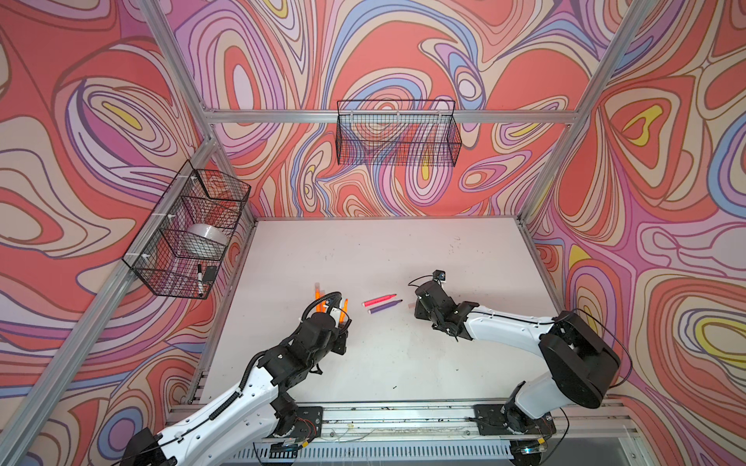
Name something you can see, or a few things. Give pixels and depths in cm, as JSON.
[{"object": "white tape roll", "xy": [208, 234], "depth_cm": 74.7}, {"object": "aluminium front rail", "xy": [421, 420], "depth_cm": 75.9}]
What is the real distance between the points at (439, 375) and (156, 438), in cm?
65.3
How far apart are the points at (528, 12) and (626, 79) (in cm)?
32.4
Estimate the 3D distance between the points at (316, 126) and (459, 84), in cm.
48.2
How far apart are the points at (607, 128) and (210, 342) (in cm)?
138.5
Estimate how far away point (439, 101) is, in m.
0.929
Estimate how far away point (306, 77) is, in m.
0.862
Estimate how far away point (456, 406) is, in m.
0.784
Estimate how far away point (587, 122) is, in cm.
92.2
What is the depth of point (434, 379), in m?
0.820
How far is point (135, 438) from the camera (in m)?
0.421
